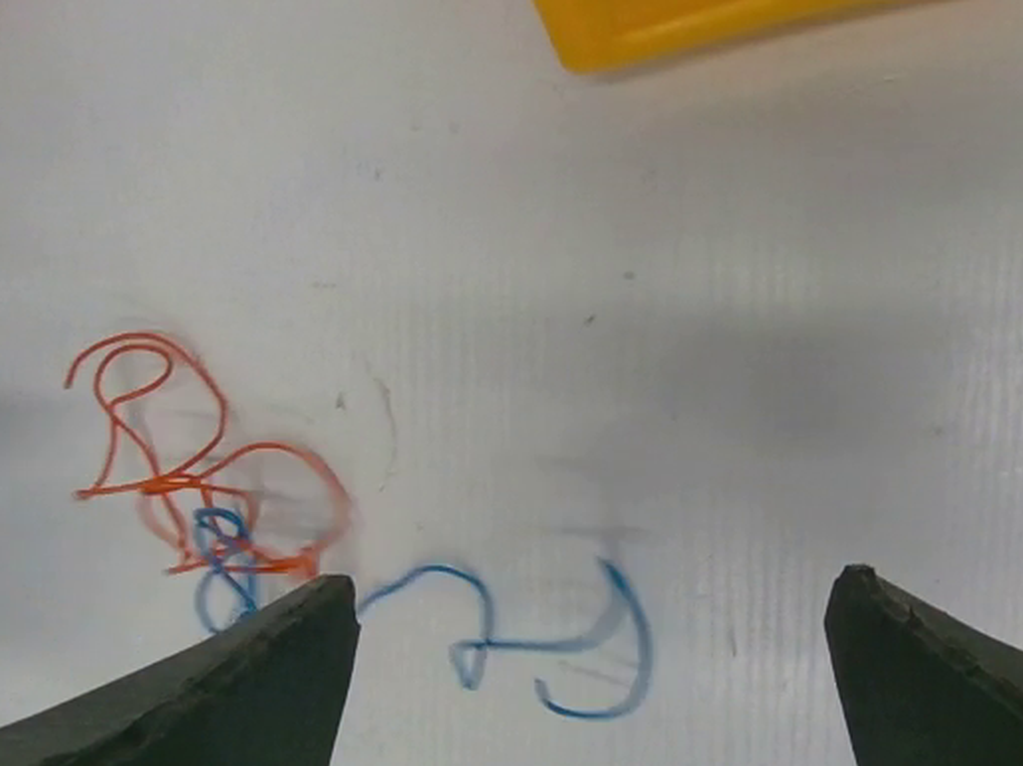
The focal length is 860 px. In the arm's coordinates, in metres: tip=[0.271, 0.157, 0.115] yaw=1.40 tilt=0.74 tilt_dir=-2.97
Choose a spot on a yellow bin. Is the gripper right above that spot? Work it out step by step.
Yellow bin: at (606, 40)
Going straight down, the gripper lands at: (689, 471)
Error right in the image ≈ -0.023 m
Error up in the image ≈ 0.116 m
Image right, in the arm's axes = (cos(yaw), sin(yaw)) = (cos(1.40), sin(1.40)) = (0.170, 0.985)
Image up, in the arm's axes = (-sin(yaw), cos(yaw)) = (-0.985, 0.170)
Move = error right × image right + error up × image up = -0.023 × (0.170, 0.985) + 0.116 × (-0.985, 0.170) = (-0.118, -0.003) m
New position = tip + move = (0.271, 0.157) + (-0.118, -0.003) = (0.153, 0.154) m
Length of the move = √((-0.118)² + (-0.003)²) = 0.118 m
Lined up (within 0.02 m)? 0.118 ≥ 0.02, so no
